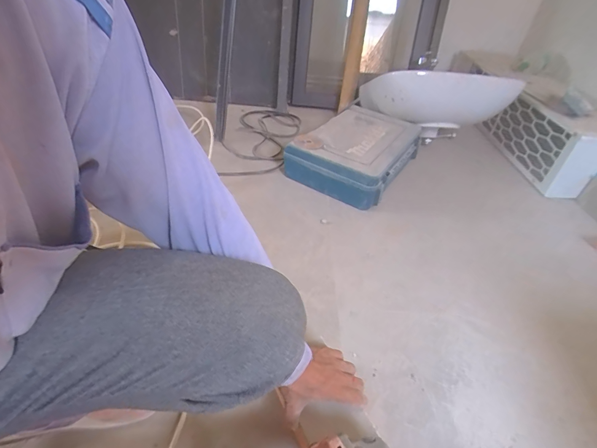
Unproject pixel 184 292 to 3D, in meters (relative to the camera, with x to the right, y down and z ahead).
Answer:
(-0.098, 0.059, 0.282)

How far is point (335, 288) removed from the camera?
28.32 inches

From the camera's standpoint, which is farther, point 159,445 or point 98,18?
point 159,445

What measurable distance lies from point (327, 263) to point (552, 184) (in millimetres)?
952

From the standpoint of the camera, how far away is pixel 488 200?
40.03 inches

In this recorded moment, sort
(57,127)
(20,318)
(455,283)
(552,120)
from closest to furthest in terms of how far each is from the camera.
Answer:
(57,127), (20,318), (455,283), (552,120)

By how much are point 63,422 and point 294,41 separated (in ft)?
4.069

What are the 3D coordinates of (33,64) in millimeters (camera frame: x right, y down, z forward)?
(-142, -85, 176)

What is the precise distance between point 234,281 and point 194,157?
0.391 feet

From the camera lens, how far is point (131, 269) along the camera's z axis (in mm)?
299

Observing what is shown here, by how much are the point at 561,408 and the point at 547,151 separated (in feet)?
2.941

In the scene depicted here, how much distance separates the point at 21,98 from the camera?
0.180 metres

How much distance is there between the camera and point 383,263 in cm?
79.6

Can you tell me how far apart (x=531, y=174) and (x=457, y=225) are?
49.5 cm

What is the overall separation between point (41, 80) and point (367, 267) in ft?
2.268

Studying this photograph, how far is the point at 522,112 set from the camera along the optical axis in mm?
1240

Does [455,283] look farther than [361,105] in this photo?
No

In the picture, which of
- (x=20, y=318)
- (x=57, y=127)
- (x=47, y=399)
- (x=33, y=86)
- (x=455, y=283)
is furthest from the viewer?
(x=455, y=283)

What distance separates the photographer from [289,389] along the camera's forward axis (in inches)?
17.76

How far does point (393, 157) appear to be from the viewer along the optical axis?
985mm

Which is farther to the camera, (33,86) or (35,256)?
(35,256)

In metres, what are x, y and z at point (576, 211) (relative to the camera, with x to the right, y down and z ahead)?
(0.874, -0.038, 1.034)

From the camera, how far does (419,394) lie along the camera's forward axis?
57.0 cm
